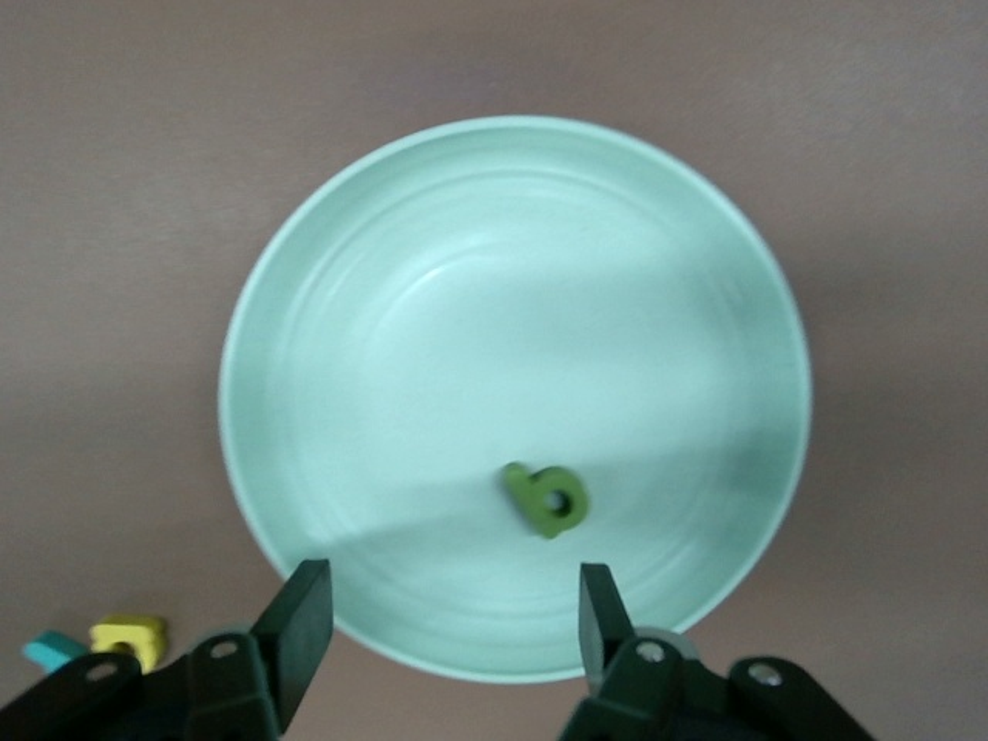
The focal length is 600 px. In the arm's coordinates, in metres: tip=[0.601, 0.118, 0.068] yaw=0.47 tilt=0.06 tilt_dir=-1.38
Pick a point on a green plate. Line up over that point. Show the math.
Green plate: pixel (527, 289)
Where the gripper would land: (471, 497)
Error right in the picture ≈ 0.021 m
Error up in the picture ≈ 0.079 m
Picture right, in the arm's axes = (cos(yaw), sin(yaw)) = (cos(0.47), sin(0.47)) = (0.892, 0.453)
Picture up, in the arm's axes = (-sin(yaw), cos(yaw)) = (-0.453, 0.892)
Move = error right * picture right + error up * picture up = 0.021 * (0.892, 0.453) + 0.079 * (-0.453, 0.892) = (-0.017, 0.080) m
Target = tip + move = (0.601, 0.118) + (-0.017, 0.080) = (0.584, 0.198) m
Length of the move = sqrt((-0.017)^2 + 0.080^2) = 0.082 m
Lined up before moving (within 0.02 m)? 0.082 >= 0.02, so no
